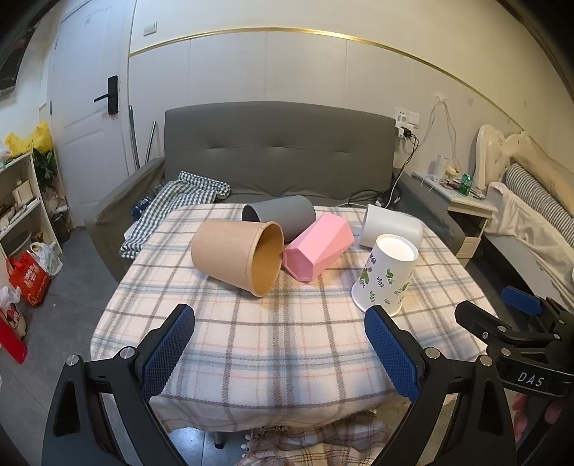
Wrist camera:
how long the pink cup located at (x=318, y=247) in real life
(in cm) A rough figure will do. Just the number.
11

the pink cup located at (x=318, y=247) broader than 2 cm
Yes.

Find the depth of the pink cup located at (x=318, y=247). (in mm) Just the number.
267

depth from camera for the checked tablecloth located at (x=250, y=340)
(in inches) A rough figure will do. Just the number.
8

